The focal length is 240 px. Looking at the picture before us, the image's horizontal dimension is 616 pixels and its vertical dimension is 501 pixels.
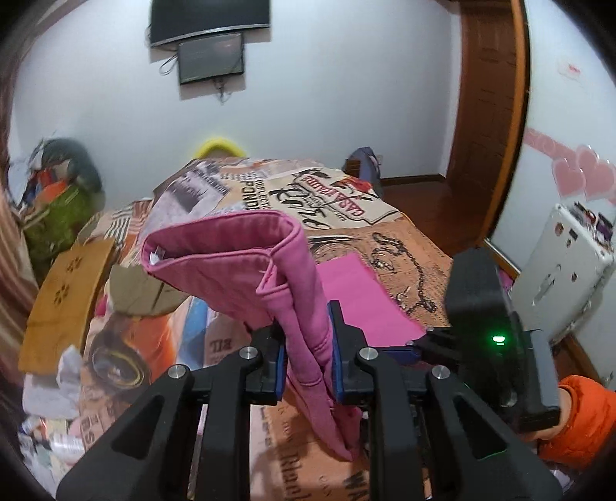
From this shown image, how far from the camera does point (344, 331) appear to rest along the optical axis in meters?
0.092

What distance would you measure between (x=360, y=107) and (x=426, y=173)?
1042mm

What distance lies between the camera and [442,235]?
1.430 metres

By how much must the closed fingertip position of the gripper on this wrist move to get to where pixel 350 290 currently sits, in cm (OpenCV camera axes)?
(5.8, 2.4, 19.4)

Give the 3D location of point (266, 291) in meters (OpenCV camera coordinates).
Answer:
(-0.015, 0.015, 0.081)

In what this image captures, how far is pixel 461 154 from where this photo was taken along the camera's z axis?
5.819 ft

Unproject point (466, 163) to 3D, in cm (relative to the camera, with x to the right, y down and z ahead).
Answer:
(146.7, -79.5, 175.7)

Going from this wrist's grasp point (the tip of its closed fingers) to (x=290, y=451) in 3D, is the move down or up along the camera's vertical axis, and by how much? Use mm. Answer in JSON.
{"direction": "down", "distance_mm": 125}

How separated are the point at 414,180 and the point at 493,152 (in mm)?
853

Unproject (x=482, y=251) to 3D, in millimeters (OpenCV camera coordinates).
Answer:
(98, 2, 108)

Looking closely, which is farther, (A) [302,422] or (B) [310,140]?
(B) [310,140]

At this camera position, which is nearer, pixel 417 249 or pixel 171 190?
pixel 417 249

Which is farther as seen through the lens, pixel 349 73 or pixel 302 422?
pixel 349 73

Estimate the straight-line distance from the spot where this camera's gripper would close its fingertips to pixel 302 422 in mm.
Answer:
114

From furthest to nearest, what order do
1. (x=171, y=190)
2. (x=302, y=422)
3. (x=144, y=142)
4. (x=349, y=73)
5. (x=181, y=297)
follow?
(x=349, y=73)
(x=144, y=142)
(x=171, y=190)
(x=181, y=297)
(x=302, y=422)

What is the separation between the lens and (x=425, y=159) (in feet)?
6.528

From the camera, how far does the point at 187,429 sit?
0.164ft

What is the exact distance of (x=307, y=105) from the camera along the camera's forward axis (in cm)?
137.3

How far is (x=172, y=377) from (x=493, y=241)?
1629 mm

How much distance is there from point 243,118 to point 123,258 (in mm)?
1095

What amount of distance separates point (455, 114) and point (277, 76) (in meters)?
1.669

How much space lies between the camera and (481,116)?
1409 mm

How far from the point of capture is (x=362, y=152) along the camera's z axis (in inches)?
62.10

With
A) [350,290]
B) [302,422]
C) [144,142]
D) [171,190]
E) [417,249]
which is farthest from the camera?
[144,142]

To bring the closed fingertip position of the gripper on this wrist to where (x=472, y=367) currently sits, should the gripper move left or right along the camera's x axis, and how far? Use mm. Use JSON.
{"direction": "right", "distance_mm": 75}

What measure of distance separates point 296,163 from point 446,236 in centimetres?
118.0

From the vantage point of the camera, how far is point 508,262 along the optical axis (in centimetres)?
103.2
